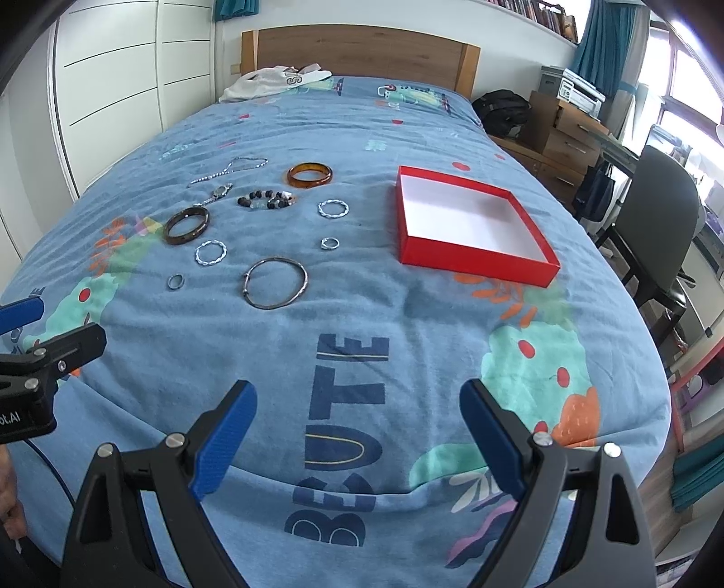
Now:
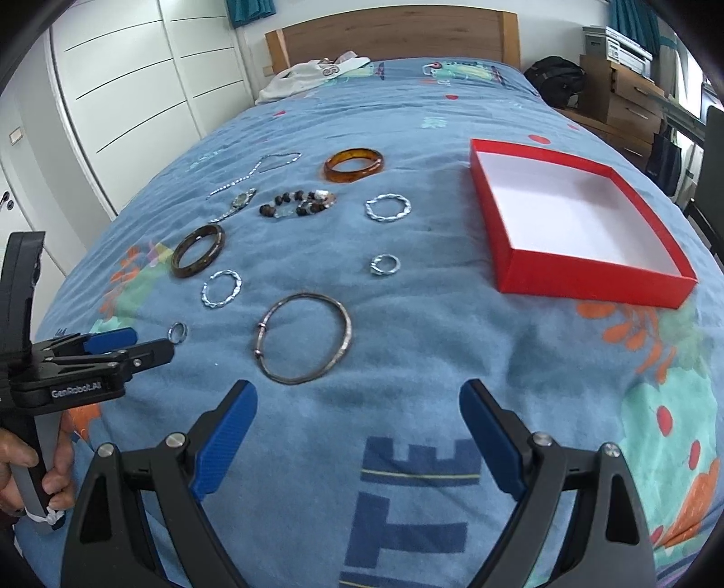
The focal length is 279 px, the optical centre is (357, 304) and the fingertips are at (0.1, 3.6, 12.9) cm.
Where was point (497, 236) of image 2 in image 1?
[402, 230]
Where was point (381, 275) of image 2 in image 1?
[327, 249]
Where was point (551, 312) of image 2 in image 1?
[434, 276]
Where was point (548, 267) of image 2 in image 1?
[431, 248]
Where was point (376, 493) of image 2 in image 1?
[326, 366]
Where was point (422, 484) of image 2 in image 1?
[354, 360]
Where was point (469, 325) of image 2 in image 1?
[380, 278]
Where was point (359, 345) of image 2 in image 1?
[312, 287]
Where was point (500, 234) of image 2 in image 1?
[403, 228]
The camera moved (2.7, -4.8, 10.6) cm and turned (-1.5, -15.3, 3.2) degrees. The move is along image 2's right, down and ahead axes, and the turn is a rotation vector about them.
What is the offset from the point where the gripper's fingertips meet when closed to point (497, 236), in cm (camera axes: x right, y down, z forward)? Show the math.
In image 1: (402, 230)
Lens distortion: too large to triangulate
Depth ≈ 17.2 cm
Right of the camera ≈ 9.7 cm
Down from the camera ≈ -4.7 cm
From the fingertips = (right, down, depth) - fingertips = (9.7, -4.7, 17.2) - (0.1, 3.6, 12.9) = (9.6, -8.3, 4.3) cm
Between the fingers? no
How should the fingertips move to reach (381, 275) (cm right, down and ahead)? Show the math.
In image 1: (327, 249)
Lens distortion: small
Corrected for the turn = (327, 249) rotated by (1.5, 15.3, -3.2) degrees = (399, 241)
Disparity in y = 241 - 275 = -34 px
Pixels from centre = 241 - 304 = -63 px
Depth = (focal length * move down - pixels from centre * move ahead) / disparity = (279 * (-4.8) - (-63) * 10.6) / (-34) = (-1339.2 - (-667.8)) / (-34) = -671.4 / (-34) = 19.7 cm
Right of the camera = (x - centre x) * depth / focal length = (381 - 357) * 19.7 / 279 = 1.7 cm
Down from the camera = (y - centre y) * depth / focal length = (275 - 304) * 19.7 / 279 = -2.0 cm
From the fingertips = (right, down, depth) - fingertips = (1.7, -2.0, 19.7) - (0.1, 3.6, 12.9) = (1.6, -5.6, 6.8) cm
Between the fingers? no
